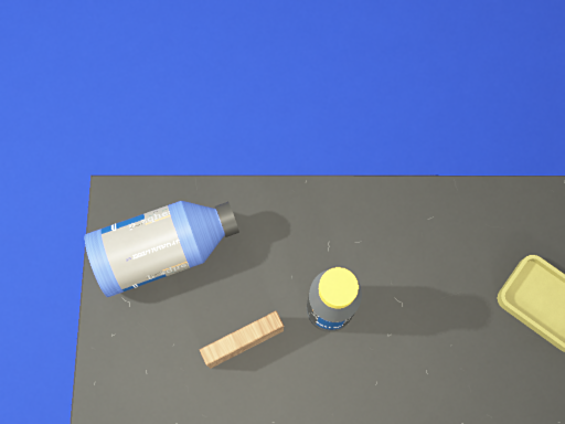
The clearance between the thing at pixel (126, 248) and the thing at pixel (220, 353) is 6.9 centimeters.
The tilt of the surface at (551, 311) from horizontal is 0°.
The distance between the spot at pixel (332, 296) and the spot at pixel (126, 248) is 18.4 centimeters.
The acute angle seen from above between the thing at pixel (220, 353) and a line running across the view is 27°.
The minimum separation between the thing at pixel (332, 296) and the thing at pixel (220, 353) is 2.6 centimeters.
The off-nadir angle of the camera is 17°.
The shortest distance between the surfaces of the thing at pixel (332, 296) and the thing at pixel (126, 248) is 8.3 centimeters.
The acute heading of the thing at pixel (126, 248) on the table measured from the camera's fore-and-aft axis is 69°.
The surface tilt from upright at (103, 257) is 82°.
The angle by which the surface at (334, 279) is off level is 0°.
